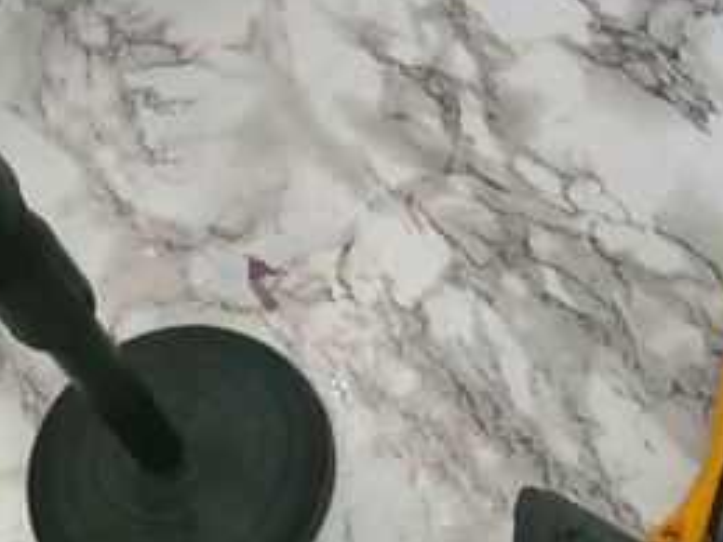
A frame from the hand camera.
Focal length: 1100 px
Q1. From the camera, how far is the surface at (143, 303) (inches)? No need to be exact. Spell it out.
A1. seventeen inches

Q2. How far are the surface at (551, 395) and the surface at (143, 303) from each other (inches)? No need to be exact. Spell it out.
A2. six inches

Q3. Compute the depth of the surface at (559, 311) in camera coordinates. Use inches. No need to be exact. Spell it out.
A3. fifteen inches

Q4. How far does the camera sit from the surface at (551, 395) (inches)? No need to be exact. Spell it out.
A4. fifteen inches

